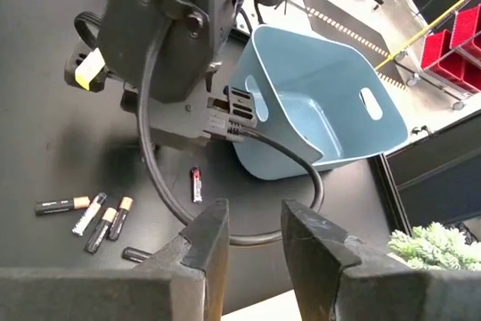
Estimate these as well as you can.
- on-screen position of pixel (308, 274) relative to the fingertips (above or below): below
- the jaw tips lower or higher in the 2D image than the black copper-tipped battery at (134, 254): higher
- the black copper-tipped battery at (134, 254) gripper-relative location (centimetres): 10 left, 12 down, 13 forward
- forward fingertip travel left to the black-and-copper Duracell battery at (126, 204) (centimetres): 16
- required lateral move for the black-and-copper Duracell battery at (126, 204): left
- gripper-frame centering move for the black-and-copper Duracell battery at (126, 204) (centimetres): 11 left, 8 down
